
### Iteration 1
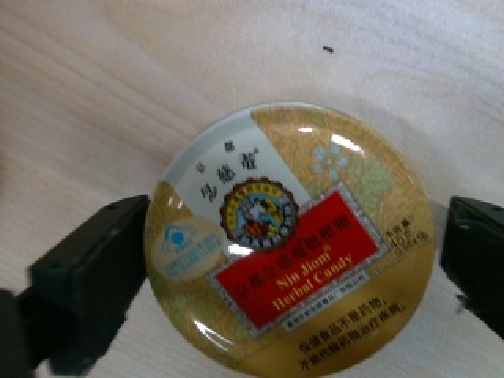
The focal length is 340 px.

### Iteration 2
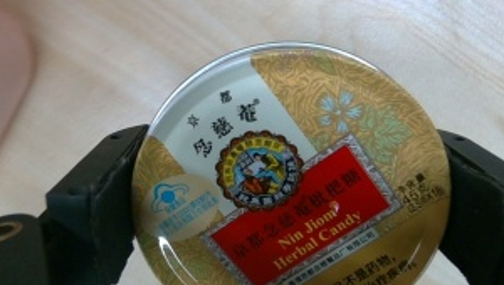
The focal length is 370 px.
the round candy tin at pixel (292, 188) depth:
74 mm
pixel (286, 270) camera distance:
79 mm
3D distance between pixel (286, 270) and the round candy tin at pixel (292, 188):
19 mm
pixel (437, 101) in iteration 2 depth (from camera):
140 mm
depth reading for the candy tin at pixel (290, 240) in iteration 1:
81 mm
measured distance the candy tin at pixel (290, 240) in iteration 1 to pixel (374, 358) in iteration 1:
62 mm
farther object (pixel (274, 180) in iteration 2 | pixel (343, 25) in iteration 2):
Pixel (343, 25) in iteration 2
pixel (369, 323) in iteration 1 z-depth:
84 mm
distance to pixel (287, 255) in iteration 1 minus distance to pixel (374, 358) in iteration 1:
-29 mm
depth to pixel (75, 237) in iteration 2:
67 mm
